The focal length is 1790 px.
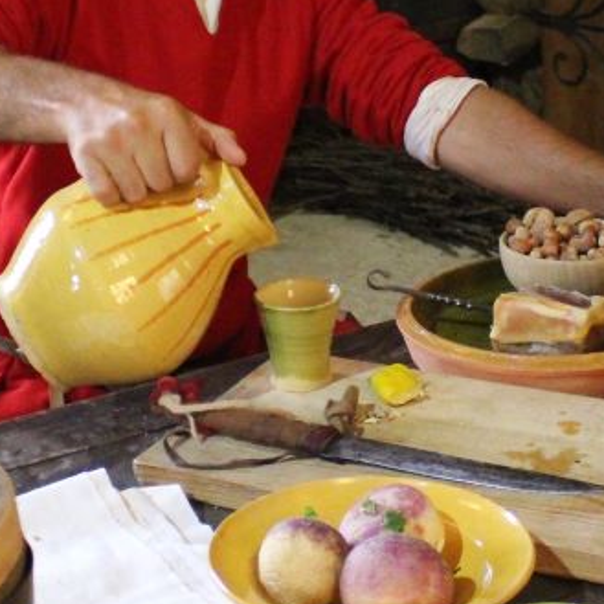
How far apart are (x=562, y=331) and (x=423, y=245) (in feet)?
9.05

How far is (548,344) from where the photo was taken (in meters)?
1.78

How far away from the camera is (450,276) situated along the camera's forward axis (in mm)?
1974

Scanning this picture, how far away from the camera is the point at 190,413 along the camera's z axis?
170 cm

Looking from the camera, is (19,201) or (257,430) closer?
(257,430)

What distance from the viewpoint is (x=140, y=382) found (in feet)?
6.29

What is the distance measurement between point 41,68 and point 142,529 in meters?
0.55

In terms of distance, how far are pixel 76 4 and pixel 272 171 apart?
13.5 inches

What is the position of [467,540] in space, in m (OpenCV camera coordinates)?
(0.13, 0.19, 1.47)

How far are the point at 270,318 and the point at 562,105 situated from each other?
9.18ft

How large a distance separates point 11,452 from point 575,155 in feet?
2.77

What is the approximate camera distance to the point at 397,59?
2.35 metres

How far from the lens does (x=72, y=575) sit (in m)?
1.48

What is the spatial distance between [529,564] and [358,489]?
179mm

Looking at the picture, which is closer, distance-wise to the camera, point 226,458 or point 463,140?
point 226,458

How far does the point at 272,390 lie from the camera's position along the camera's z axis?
1.77 m

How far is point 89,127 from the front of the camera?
1.66 meters

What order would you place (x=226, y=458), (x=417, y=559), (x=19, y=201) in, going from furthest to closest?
(x=19, y=201)
(x=226, y=458)
(x=417, y=559)

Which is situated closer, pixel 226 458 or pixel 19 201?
pixel 226 458

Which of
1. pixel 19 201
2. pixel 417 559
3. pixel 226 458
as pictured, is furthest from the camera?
pixel 19 201

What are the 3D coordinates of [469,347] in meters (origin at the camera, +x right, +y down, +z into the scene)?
(0.16, 0.04, 1.79)

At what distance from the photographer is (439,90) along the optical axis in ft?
7.58

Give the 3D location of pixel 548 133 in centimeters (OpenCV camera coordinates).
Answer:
(31, -21, 225)
